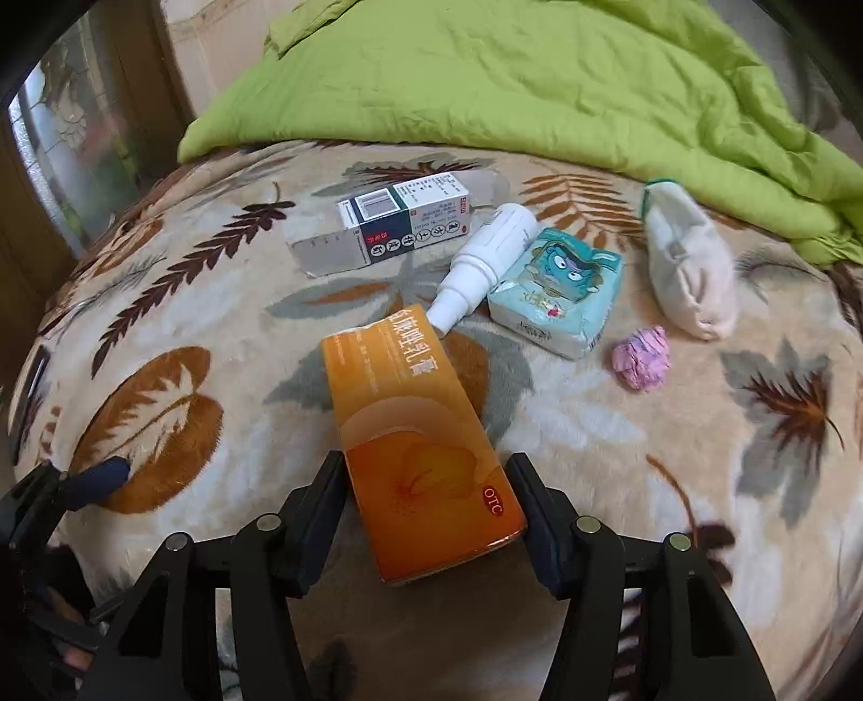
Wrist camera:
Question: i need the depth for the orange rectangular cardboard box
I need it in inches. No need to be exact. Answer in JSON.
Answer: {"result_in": 4}

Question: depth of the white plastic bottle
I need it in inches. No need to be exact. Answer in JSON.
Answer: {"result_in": 6}

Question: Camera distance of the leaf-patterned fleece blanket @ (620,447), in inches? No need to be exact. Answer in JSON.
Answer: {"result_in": 5}

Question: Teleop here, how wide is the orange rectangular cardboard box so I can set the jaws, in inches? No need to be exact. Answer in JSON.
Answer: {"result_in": 2}

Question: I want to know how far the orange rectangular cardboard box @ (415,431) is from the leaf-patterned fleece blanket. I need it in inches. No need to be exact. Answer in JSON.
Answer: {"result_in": 3}

